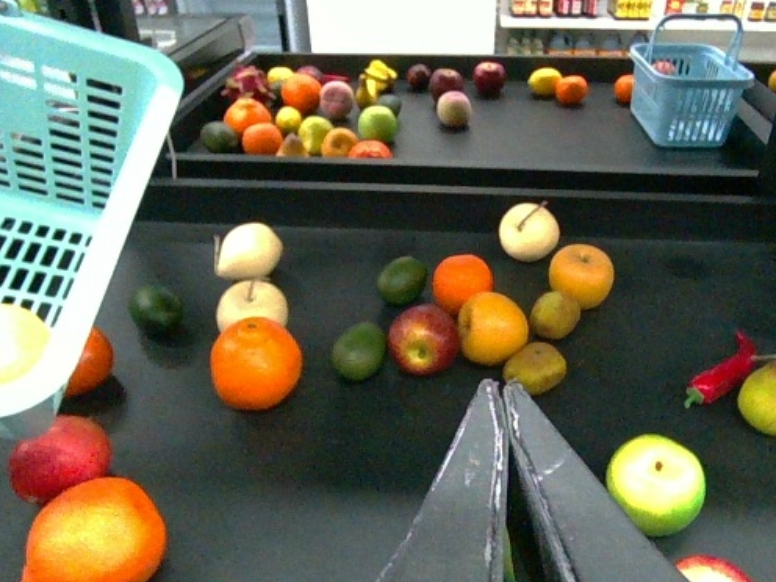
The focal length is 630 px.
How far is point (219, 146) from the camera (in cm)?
126.9
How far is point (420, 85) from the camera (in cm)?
169.8
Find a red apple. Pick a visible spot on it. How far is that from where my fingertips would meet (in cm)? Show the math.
Where the fingertips would meet: pixel (492, 405), depth ≈ 10.0 cm
Red apple: pixel (424, 343), depth ≈ 69.4 cm
Ahead = object depth - fingertip depth = 69.4 - 10.0 = 59.4 cm
Right of the fingertips ≈ -2.9 cm
Down from the fingertips ≈ 6.3 cm
Total distance = sqrt(ahead^2 + right^2 + down^2) = sqrt(59.4^2 + (-2.9)^2 + 6.3^2) = 59.8 cm
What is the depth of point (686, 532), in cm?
55.4
